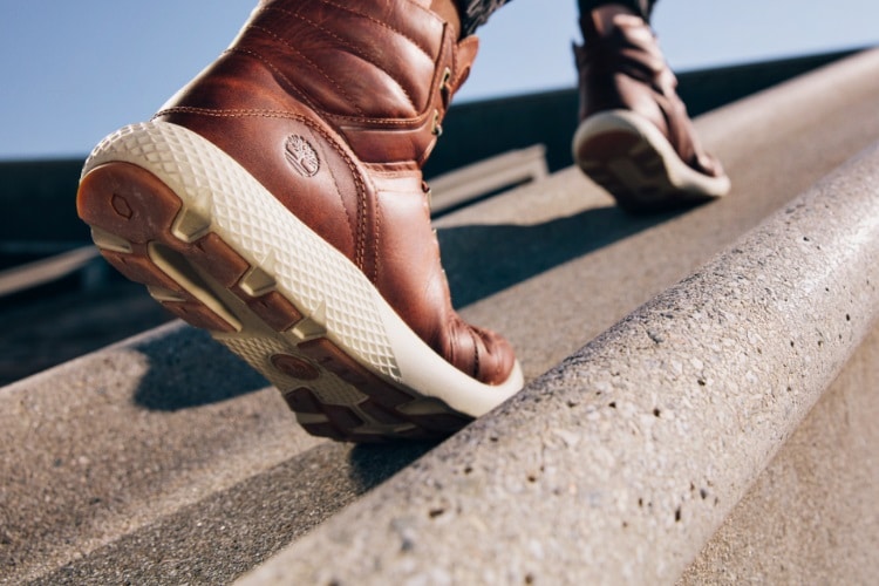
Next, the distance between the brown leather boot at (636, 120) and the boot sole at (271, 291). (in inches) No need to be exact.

18 inches

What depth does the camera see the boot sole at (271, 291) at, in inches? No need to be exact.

22 inches

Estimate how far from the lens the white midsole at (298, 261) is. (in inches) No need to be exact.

22 inches

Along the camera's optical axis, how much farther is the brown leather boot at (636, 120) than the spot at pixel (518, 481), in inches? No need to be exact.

17 inches

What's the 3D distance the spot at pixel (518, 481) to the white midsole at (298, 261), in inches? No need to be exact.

7 inches

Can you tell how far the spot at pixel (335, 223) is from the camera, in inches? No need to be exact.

23 inches

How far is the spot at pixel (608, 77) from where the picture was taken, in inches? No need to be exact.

36 inches

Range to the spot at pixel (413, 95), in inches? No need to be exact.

24 inches

